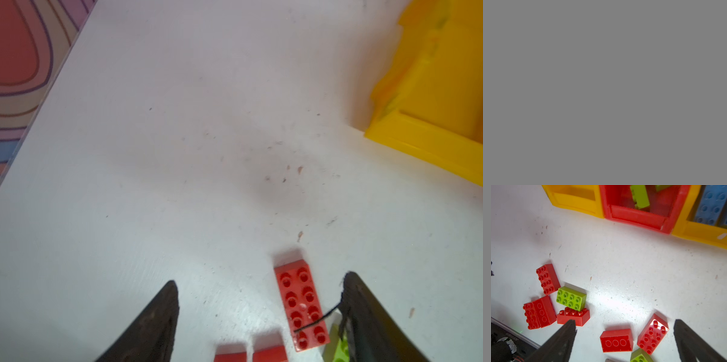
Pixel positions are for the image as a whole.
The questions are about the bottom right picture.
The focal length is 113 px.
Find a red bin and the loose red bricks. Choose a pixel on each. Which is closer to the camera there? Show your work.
Red bin: at (636, 216), depth ≈ 18.8 cm
Loose red bricks: at (616, 340), depth ≈ 22.9 cm
Depths: 18.8 < 22.9
Answer: red bin
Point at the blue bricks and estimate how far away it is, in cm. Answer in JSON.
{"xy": [715, 197], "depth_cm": 16.1}
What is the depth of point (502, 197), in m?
0.311
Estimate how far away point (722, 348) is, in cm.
20.4
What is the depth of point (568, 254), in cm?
27.0
